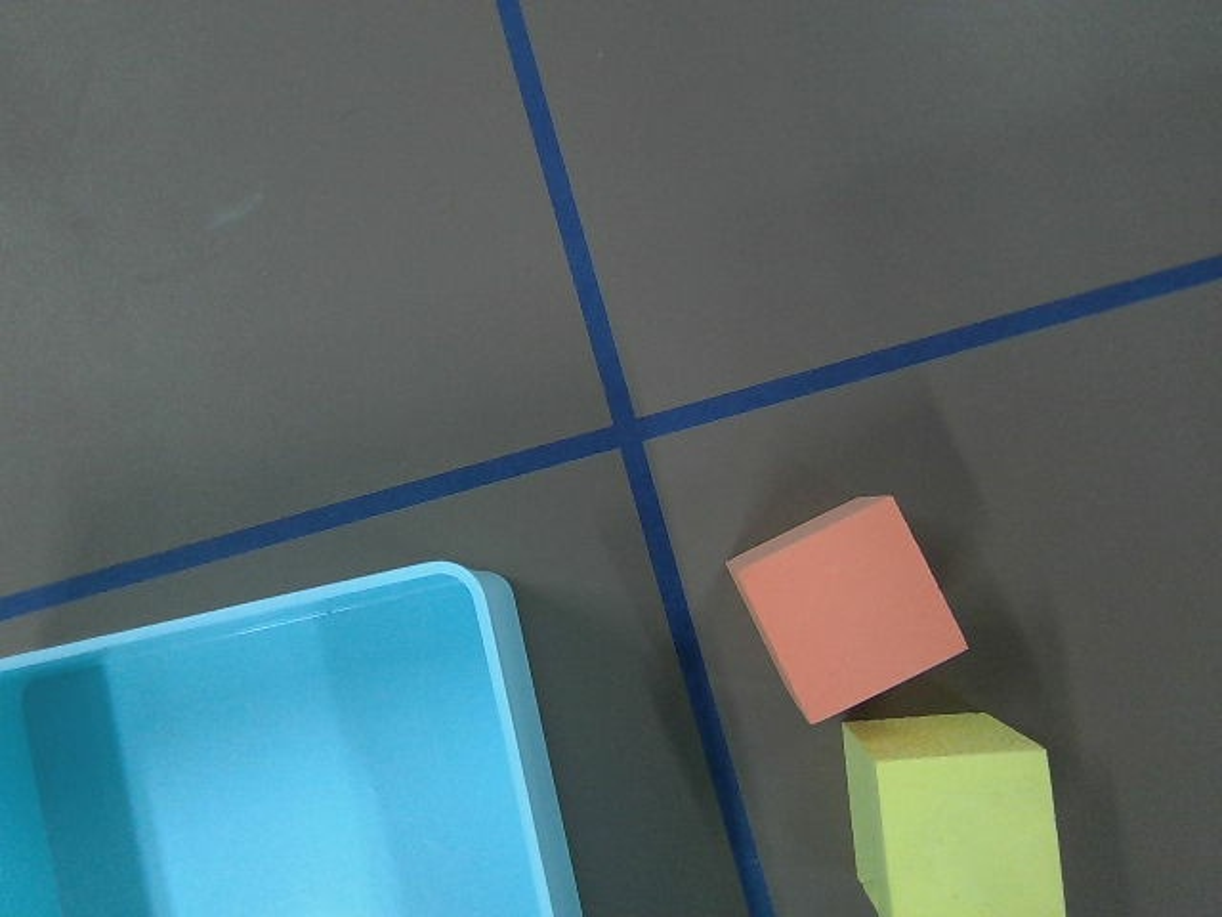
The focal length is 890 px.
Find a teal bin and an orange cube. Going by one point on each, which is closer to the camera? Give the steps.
Teal bin: at (268, 763), depth ≈ 37.6 cm
Orange cube: at (844, 608), depth ≈ 31.3 cm
Compare the depths: 31.3 < 37.6
Answer: orange cube
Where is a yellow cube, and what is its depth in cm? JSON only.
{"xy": [957, 814], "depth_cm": 30.7}
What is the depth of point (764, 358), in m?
0.38
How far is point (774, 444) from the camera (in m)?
0.38
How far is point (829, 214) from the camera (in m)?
0.38
